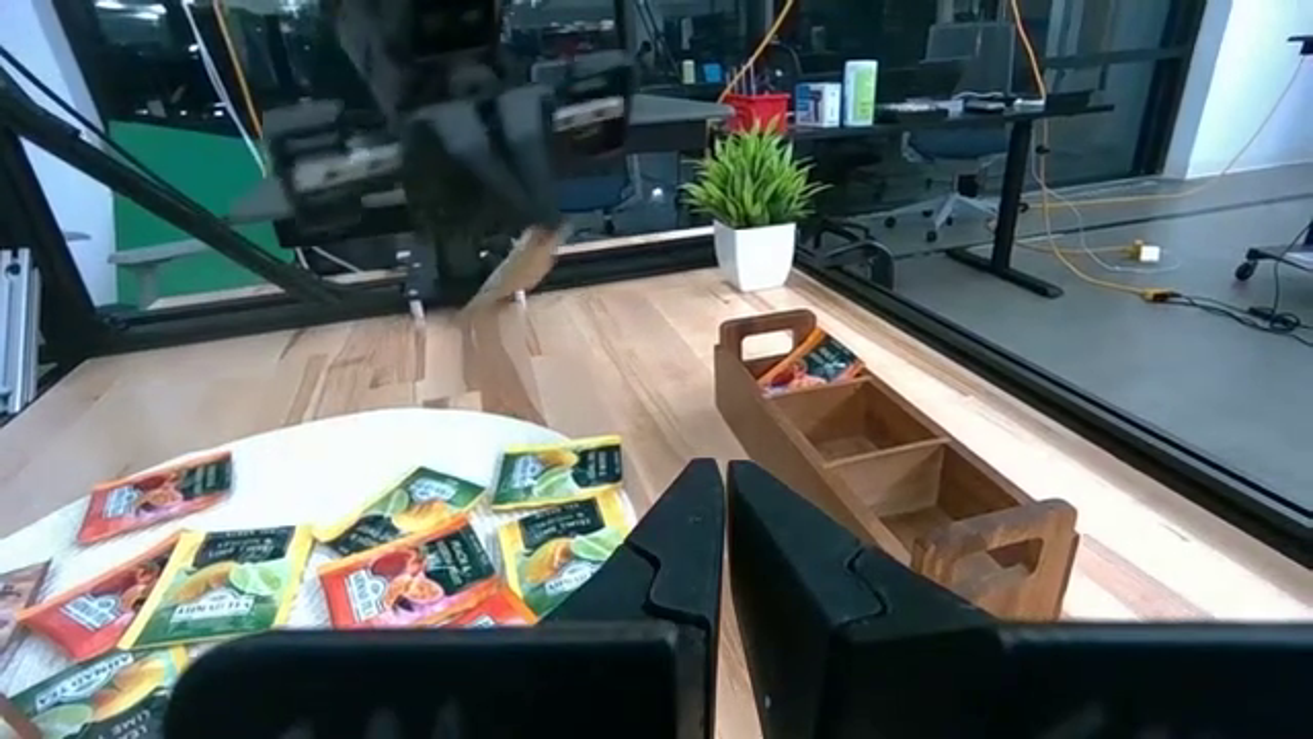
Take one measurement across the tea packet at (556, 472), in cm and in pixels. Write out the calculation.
Physical size: about 7.5 cm
Edges: (494, 480), (621, 465)
Apparent size = sqrt((621 - 494)^2 + (480 - 465)^2) = 128 px
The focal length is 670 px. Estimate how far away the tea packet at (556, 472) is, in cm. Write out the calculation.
Distance from the camera = focal length * physical size / apparent size = 670 * 7.5 / 128 = 39.3 cm
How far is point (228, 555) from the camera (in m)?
0.342
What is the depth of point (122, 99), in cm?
311.8
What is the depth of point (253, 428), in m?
0.485
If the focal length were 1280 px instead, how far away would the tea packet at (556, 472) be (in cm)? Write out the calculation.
Distance from the camera = focal length * physical size / apparent size = 1280 * 7.5 / 128 = 75.0 cm
